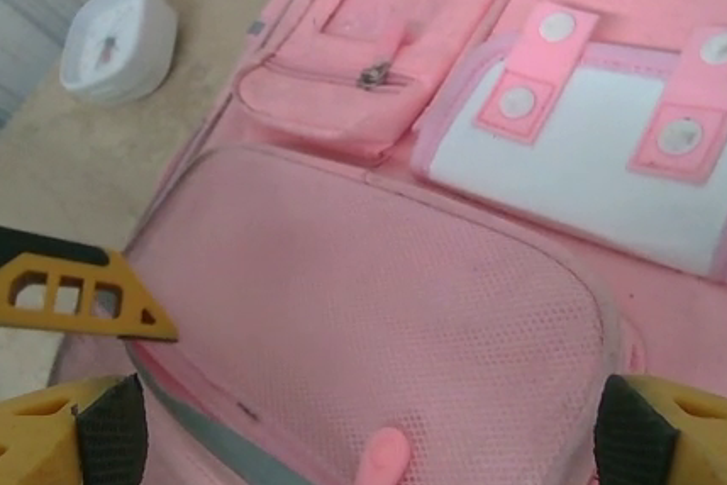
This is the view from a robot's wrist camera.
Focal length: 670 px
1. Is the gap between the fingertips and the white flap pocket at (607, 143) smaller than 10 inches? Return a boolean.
True
